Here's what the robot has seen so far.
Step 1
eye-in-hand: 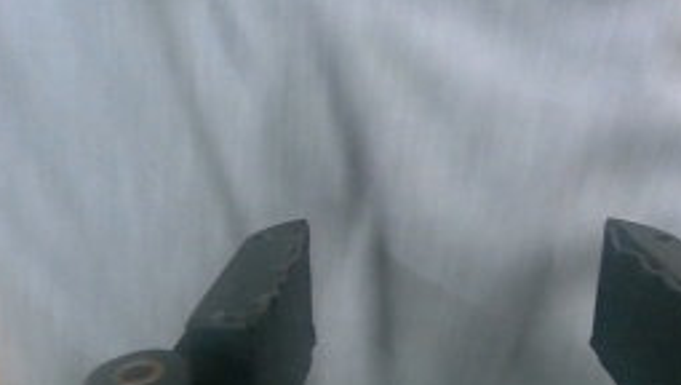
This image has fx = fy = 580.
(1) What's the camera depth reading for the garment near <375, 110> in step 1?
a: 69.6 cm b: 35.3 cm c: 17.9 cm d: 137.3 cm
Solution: c
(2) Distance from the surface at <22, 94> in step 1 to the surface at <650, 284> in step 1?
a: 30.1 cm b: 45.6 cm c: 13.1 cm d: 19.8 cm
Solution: d
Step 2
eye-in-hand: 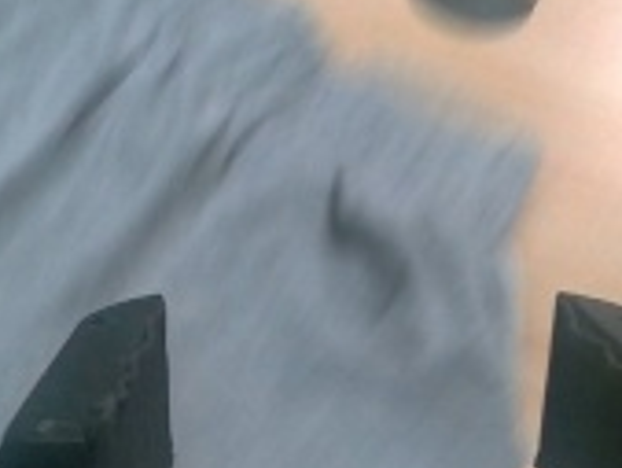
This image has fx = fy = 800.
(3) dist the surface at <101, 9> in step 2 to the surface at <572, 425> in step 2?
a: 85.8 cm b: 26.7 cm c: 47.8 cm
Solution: b
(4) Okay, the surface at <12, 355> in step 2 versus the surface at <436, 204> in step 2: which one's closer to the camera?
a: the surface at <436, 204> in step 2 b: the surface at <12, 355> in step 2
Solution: b
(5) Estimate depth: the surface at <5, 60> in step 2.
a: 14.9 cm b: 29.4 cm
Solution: b
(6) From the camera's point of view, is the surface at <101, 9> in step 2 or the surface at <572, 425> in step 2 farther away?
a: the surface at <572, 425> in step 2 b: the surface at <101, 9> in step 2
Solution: b
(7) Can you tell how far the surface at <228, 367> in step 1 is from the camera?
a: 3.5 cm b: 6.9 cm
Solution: b
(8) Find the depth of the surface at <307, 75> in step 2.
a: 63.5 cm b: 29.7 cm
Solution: b
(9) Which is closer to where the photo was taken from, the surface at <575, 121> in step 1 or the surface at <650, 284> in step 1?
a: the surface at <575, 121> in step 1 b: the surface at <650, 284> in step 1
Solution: b
